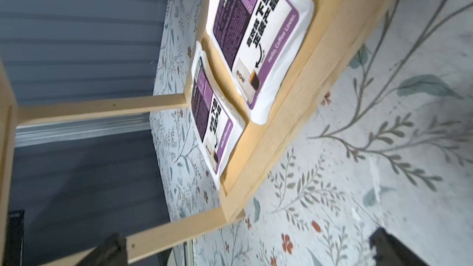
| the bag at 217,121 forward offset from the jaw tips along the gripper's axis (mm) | 163 |
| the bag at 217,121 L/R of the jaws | left |
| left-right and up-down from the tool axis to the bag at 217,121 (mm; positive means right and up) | (-39, -45) |
